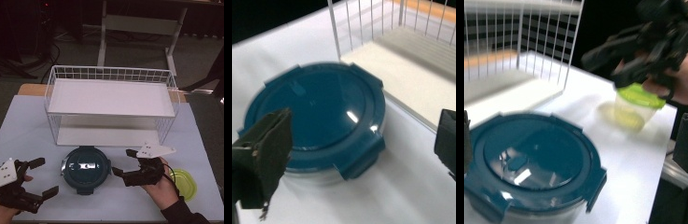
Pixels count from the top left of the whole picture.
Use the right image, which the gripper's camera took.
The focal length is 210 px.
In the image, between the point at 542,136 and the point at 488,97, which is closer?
the point at 542,136

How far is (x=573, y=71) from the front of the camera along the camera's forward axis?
2.139ft

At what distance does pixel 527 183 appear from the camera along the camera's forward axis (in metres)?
0.183

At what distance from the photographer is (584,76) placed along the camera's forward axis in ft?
2.081

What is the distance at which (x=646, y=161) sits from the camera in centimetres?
36.2

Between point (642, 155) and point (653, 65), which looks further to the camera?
point (642, 155)

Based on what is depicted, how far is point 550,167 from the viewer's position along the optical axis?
207 mm

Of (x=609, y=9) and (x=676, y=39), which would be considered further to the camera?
(x=609, y=9)

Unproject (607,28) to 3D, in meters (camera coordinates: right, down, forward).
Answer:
(0.179, -0.479, 1.211)

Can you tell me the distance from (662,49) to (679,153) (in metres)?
0.200

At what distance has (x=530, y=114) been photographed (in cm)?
27.3

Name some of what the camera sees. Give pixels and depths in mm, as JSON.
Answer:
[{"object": "yellow-green lid", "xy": [636, 95], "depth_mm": 453}, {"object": "dark teal clip lid", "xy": [535, 163], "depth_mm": 206}]

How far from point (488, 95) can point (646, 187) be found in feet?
1.054

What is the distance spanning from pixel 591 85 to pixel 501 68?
0.252m

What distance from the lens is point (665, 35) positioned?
0.265 m

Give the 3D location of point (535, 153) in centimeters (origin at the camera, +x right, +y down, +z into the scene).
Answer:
(-4.4, 4.4, 21.7)

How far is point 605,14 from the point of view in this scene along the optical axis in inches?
47.05

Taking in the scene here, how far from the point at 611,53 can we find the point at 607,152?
16.2cm
